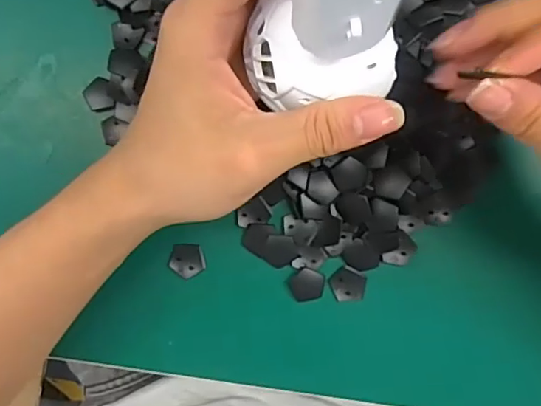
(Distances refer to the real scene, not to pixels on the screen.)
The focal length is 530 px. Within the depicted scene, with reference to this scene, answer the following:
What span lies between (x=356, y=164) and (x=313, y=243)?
0.049 m

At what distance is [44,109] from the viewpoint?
27.9 centimetres

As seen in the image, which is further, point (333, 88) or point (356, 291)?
point (356, 291)

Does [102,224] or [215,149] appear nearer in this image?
[215,149]

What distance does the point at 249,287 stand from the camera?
0.974 ft

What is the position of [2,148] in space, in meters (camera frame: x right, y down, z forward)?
(-0.151, -0.030, 0.285)

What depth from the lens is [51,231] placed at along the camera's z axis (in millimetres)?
220

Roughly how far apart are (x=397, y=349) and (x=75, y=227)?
0.623 ft

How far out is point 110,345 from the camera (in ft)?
0.937

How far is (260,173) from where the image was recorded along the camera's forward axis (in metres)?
0.190

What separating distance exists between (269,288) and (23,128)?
16.1 cm

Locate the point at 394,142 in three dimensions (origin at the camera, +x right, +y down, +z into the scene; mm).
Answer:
(65, -33, 283)

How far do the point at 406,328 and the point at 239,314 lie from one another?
3.68 inches

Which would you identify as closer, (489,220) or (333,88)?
(333,88)

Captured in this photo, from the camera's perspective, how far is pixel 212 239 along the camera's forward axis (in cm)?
29.2

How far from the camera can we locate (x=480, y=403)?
0.998 feet

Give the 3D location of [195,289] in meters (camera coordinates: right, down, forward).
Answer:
(-0.042, 0.047, 0.293)

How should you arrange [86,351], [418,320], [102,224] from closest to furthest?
[102,224] → [86,351] → [418,320]

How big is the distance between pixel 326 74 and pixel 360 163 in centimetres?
9.7

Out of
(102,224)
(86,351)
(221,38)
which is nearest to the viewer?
(221,38)

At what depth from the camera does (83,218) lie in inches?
8.54

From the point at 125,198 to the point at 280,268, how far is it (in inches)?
4.54

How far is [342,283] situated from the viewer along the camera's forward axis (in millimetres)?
298
